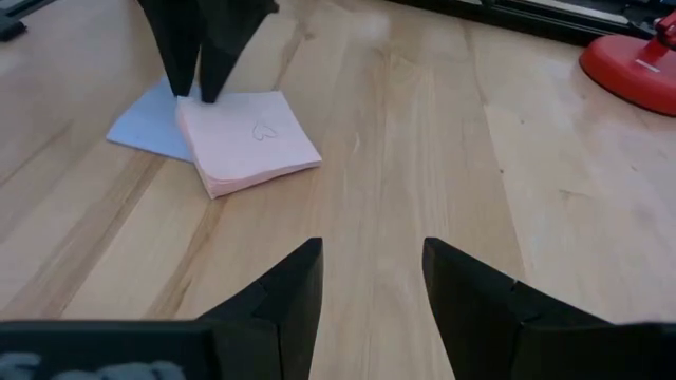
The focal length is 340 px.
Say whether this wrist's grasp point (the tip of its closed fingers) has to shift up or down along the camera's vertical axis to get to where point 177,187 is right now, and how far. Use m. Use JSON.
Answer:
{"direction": "up", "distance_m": 0.021}

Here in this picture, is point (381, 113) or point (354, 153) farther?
point (381, 113)

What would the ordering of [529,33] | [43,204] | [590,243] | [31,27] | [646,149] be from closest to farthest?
[43,204] → [590,243] → [31,27] → [646,149] → [529,33]

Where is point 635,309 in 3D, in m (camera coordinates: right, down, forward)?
(0.177, 0.071, 0.203)

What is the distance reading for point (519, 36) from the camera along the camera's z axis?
1.497 ft

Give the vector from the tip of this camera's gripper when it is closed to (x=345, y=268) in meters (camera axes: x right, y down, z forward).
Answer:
(-0.007, 0.024, 0.080)

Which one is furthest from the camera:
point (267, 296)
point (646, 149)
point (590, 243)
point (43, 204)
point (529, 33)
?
point (529, 33)

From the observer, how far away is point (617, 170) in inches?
11.54

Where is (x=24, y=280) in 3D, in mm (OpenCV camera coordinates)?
(-146, 41, 157)

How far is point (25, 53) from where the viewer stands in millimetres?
263

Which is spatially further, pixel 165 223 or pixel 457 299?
pixel 165 223

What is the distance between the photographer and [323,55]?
337 mm

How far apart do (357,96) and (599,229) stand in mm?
211

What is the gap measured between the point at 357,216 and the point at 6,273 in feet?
0.580

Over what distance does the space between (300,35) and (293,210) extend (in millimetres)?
230

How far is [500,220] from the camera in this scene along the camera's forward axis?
0.233 meters

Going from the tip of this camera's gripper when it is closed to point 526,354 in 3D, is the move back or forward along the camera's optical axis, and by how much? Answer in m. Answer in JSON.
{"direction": "back", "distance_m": 0.053}

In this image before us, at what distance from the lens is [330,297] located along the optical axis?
0.177 meters

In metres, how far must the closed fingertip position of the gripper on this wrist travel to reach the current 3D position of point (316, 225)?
0.099

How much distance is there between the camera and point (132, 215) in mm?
188

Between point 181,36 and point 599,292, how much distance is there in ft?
1.026

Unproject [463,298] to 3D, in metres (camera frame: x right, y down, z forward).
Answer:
(0.028, 0.024, 0.078)

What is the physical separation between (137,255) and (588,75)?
1.643 ft

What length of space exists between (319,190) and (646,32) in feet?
1.849

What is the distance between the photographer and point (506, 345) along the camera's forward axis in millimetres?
62

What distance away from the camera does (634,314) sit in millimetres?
201
